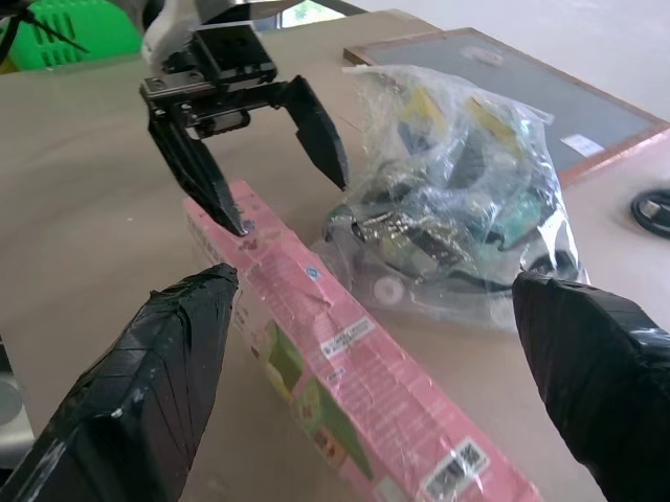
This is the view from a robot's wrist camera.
**Which one is more distant from the lens: point (309, 301) or point (644, 221)? Use a full sentence.**
Of point (309, 301) and point (644, 221), the one sitting further away is point (644, 221).

**Which one is more distant from the lens: point (549, 312) or point (375, 438)? Use a full sentence.**
Of point (549, 312) and point (375, 438), the one sitting further away is point (375, 438).

**Which one is more distant from the lens: point (553, 307) or point (499, 339)? Use a full sentence.**
Of point (553, 307) and point (499, 339), the one sitting further away is point (499, 339).

**depth from camera for point (385, 270)
(in inches) Use a full sentence.**
The camera sees point (385, 270) at a depth of 11.0 in.

